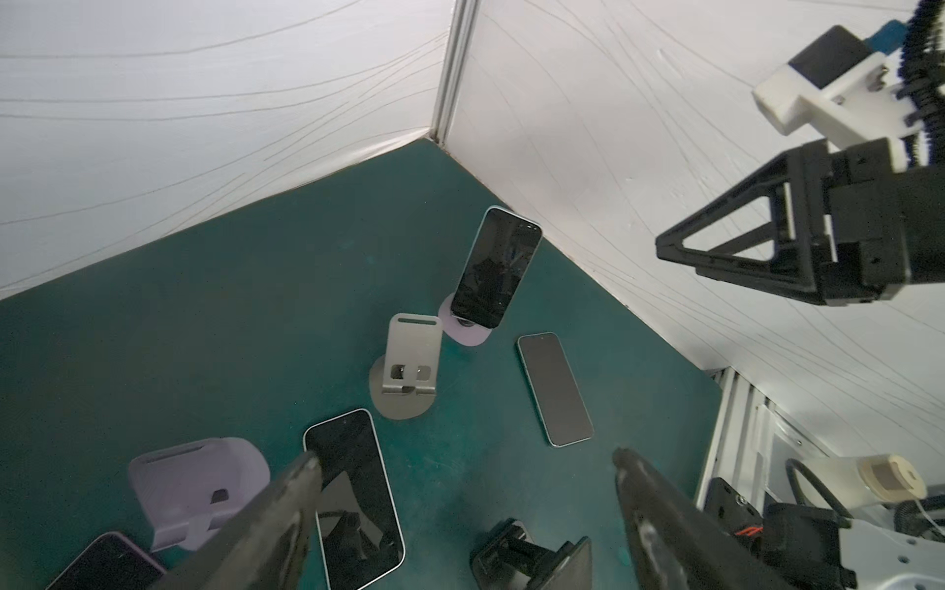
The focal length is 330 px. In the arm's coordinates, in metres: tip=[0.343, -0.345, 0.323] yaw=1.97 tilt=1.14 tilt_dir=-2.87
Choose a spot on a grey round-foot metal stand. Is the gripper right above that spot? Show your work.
Grey round-foot metal stand: pixel (398, 406)
Spot straight below the gripper: (383, 531)
Gap right in the image ≈ 0.000 m
Gap up in the image ≈ 0.116 m
Image right, in the arm's axes = (cos(yaw), sin(yaw)) = (cos(1.97), sin(1.97)) = (-0.389, 0.921)
Image up, in the arm's axes = (-sin(yaw), cos(yaw)) = (-0.921, -0.389)
Move = gap right × image right + gap up × image up = 0.000 × (-0.389, 0.921) + 0.116 × (-0.921, -0.389) = (-0.107, -0.045) m
Target = tip + move = (0.343, -0.345) + (-0.107, -0.045) = (0.236, -0.390) m
Distance to move = √((-0.107)² + (-0.045)²) = 0.116 m
Lined up (within 0.02 m)? 0.116 ≥ 0.02, so no
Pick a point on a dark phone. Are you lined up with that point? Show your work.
Dark phone: pixel (359, 525)
Spot straight below the gripper: (383, 531)
Gap right in the image ≈ -0.024 m
Gap up in the image ≈ 0.004 m
Image right, in the arm's axes = (cos(yaw), sin(yaw)) = (cos(1.97), sin(1.97)) = (-0.389, 0.921)
Image up, in the arm's axes = (-sin(yaw), cos(yaw)) = (-0.921, -0.389)
Move = gap right × image right + gap up × image up = -0.024 × (-0.389, 0.921) + 0.004 × (-0.921, -0.389) = (0.006, -0.024) m
Target = tip + move = (0.343, -0.345) + (0.006, -0.024) = (0.349, -0.369) m
Distance to move = √(0.006² + (-0.024)²) = 0.025 m
Lined up (within 0.02 m)? 0.025 ≥ 0.02, so no
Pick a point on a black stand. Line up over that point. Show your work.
Black stand: pixel (513, 564)
Spot straight below the gripper: (383, 531)
Gap right in the image ≈ 0.117 m
Gap up in the image ≈ -0.023 m
Image right, in the arm's axes = (cos(yaw), sin(yaw)) = (cos(1.97), sin(1.97)) = (-0.389, 0.921)
Image up, in the arm's axes = (-sin(yaw), cos(yaw)) = (-0.921, -0.389)
Move = gap right × image right + gap up × image up = 0.117 × (-0.389, 0.921) + (-0.023) × (-0.921, -0.389) = (-0.024, 0.117) m
Target = tip + move = (0.343, -0.345) + (-0.024, 0.117) = (0.319, -0.228) m
Distance to move = √((-0.024)² + 0.117²) = 0.119 m
Lined up before the move (within 0.02 m)? 0.119 ≥ 0.02, so no
